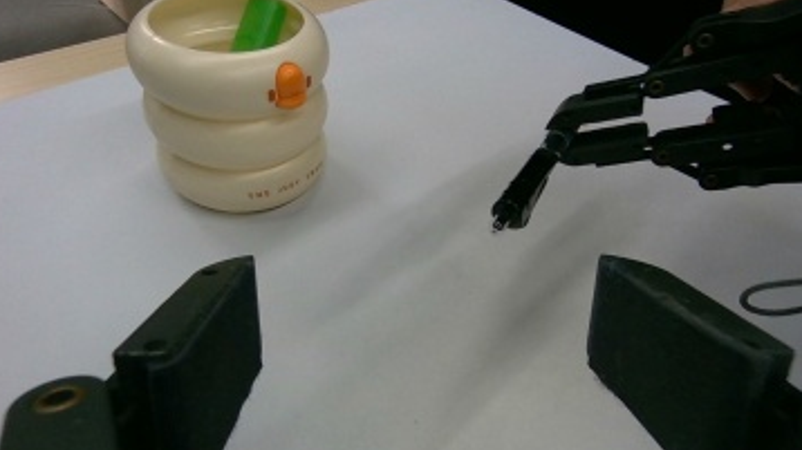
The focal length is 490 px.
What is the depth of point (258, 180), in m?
0.272
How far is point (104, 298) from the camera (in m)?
0.243
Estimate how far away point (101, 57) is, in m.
0.433
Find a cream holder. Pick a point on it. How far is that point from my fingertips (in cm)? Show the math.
Where the fingertips would meet: at (428, 283), depth ≈ 11.4 cm
Cream holder: at (234, 104), depth ≈ 23.2 cm
Ahead = object depth − fingertip depth = 23.2 − 11.4 = 11.8 cm
Right of the fingertips ≈ -8.3 cm
Down from the fingertips ≈ -7.8 cm
Straight-line distance = √(ahead² + right² + down²) = √(11.8² + (-8.3)² + (-7.8)²) = 16.4 cm
